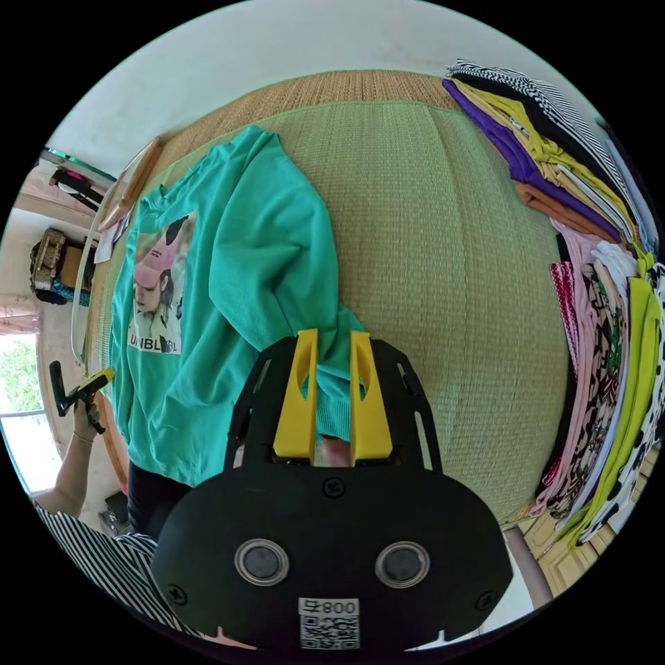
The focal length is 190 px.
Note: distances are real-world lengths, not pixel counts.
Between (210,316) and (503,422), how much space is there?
43.6 cm

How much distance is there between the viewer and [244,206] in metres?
0.231

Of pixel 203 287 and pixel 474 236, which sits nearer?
pixel 474 236

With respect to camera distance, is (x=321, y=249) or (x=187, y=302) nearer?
(x=321, y=249)

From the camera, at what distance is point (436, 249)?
202mm

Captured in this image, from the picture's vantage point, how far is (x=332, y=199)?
230 mm

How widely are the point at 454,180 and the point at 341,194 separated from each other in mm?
169

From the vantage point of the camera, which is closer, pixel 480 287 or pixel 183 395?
pixel 480 287

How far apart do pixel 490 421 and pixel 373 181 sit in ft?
1.163

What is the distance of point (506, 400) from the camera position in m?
0.180

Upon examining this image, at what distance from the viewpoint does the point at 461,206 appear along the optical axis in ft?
0.632

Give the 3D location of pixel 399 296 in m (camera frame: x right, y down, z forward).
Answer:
(0.072, -0.049, 0.212)

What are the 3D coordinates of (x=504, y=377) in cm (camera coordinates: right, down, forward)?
(20.5, 4.6, 18.2)

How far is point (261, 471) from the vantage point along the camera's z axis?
0.156ft

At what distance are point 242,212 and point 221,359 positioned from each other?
21.3cm

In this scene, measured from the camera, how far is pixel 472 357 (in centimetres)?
19.2

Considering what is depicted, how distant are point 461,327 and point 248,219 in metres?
0.310

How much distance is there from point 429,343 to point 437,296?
5.4cm

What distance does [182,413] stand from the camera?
26.1 centimetres

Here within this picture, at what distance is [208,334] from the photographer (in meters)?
0.231

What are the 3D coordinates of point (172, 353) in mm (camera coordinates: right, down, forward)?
(-301, 27, 282)
